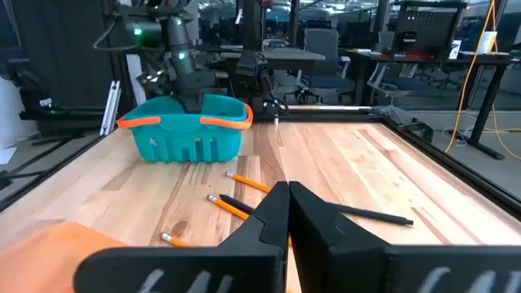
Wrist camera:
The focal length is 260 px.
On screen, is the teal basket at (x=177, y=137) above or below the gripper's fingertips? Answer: above
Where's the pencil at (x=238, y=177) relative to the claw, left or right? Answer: left
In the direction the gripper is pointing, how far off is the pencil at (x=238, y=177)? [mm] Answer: 316mm
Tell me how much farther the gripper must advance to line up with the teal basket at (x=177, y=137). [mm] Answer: 341mm
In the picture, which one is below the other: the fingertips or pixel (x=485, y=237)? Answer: pixel (x=485, y=237)
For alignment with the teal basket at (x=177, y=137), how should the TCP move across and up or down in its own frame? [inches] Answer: left 6in, down 4in
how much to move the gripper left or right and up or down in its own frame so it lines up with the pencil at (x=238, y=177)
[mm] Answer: left 57mm, down 156mm
